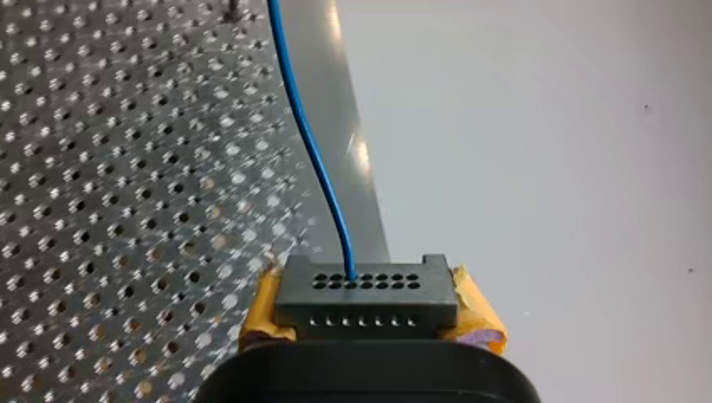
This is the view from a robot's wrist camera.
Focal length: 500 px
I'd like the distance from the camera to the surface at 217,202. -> Approximately 33.8 centimetres.
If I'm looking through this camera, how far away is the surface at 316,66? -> Approximately 36.5 centimetres.
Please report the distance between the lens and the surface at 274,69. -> Approximately 35.9 centimetres.
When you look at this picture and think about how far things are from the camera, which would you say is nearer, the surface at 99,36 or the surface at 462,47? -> The surface at 99,36.
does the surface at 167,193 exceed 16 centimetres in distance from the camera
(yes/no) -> Yes.
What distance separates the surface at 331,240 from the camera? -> Approximately 35.0 centimetres.
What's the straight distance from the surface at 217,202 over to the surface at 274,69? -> Approximately 10.3 centimetres.
